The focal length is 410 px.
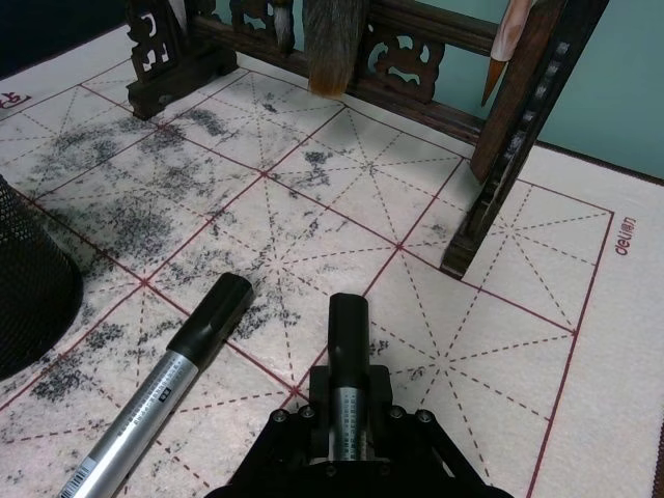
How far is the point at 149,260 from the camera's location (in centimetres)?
22.3

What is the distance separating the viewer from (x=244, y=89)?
33.1 cm

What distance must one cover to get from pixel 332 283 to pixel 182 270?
8.1 cm

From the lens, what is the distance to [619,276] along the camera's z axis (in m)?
0.221

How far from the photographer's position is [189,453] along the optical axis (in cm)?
16.6

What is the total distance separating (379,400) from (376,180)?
0.157 m

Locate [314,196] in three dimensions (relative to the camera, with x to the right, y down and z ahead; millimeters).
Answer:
(-9, -33, 256)

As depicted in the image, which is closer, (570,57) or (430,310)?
(570,57)

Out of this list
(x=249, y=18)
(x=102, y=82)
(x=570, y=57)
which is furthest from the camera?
(x=102, y=82)

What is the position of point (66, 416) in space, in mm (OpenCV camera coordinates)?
(-112, 72, 173)

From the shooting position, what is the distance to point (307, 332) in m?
0.200

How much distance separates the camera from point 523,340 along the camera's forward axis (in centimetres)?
19.8

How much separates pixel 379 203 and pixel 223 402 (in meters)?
0.144

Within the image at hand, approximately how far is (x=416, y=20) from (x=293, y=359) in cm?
17.1

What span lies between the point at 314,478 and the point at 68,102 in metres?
0.337

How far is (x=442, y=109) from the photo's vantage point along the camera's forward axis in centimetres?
21.8

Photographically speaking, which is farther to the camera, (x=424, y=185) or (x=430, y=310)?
(x=424, y=185)

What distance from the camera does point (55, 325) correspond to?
192 millimetres

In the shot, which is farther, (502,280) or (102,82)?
(102,82)

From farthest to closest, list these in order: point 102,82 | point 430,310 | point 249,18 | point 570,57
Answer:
point 102,82
point 249,18
point 430,310
point 570,57

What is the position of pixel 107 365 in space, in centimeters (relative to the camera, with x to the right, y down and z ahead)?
(-10.2, 5.4, 18.7)

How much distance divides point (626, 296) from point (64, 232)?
0.311 metres

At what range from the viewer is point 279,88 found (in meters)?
0.331
